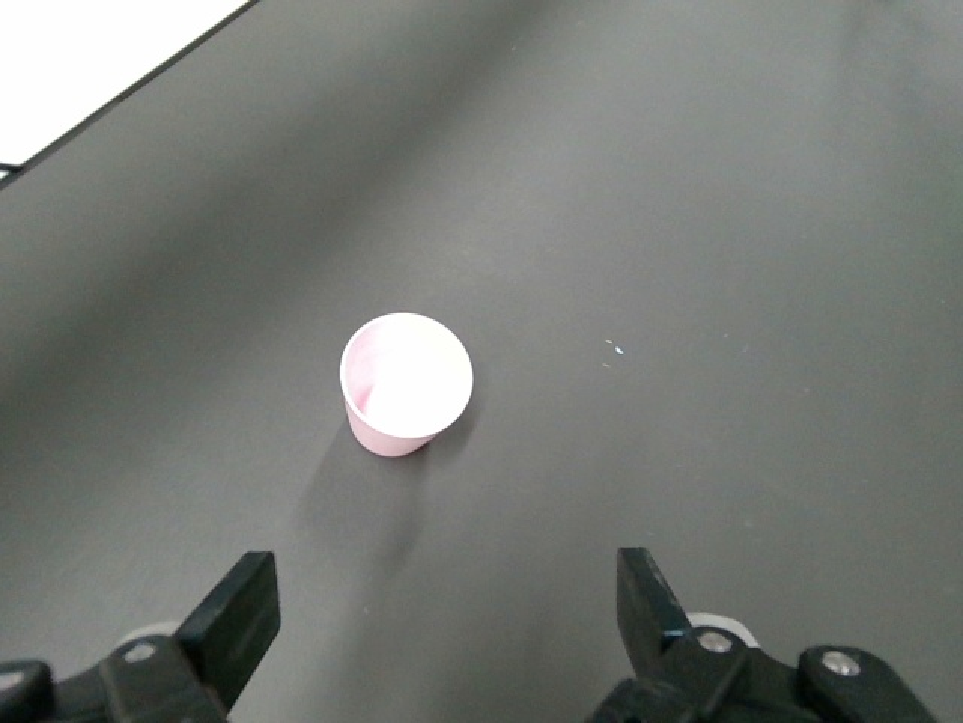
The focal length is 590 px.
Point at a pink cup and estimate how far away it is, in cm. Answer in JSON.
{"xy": [416, 402], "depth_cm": 40.4}
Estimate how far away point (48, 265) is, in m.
0.383
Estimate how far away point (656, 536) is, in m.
0.419
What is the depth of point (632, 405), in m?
0.460
